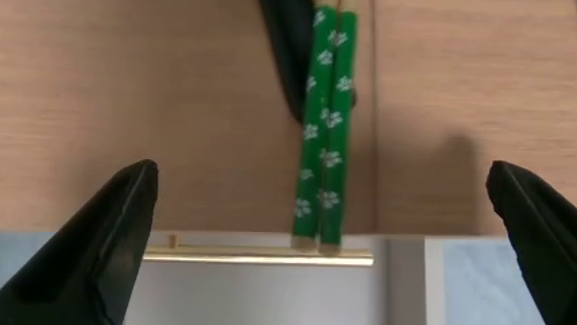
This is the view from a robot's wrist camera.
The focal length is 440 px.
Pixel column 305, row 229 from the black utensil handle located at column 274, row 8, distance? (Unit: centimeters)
8.2 cm
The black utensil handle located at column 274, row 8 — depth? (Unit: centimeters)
16.6 cm
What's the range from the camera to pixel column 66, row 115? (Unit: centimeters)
15.7 cm
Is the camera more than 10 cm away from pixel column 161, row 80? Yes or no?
yes
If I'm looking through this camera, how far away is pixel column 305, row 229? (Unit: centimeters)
14.7 cm
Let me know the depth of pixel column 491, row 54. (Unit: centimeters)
17.4 cm
